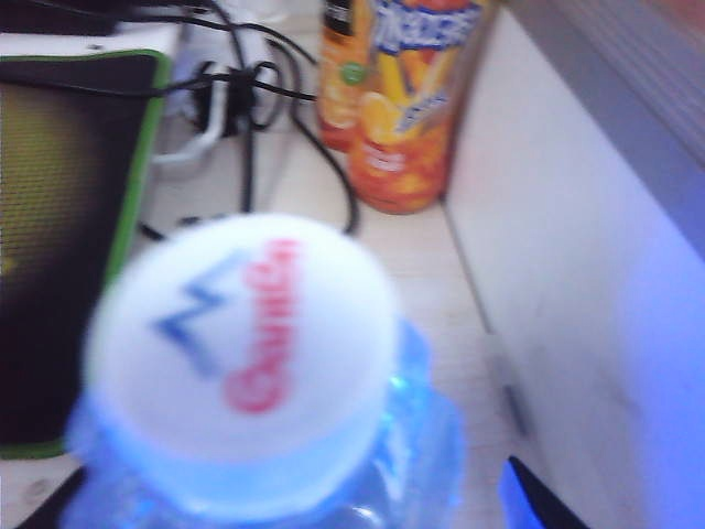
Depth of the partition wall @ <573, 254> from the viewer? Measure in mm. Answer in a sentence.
In camera coordinates, the partition wall @ <573, 254> has a depth of 195 mm.
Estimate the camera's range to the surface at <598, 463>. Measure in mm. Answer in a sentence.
The surface at <598, 463> lies at roughly 184 mm from the camera.
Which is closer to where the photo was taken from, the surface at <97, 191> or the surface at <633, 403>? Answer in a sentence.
Between the surface at <97, 191> and the surface at <633, 403>, the lens is nearest to the surface at <633, 403>.
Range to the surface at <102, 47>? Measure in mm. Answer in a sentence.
The range from the camera to the surface at <102, 47> is 316 mm.
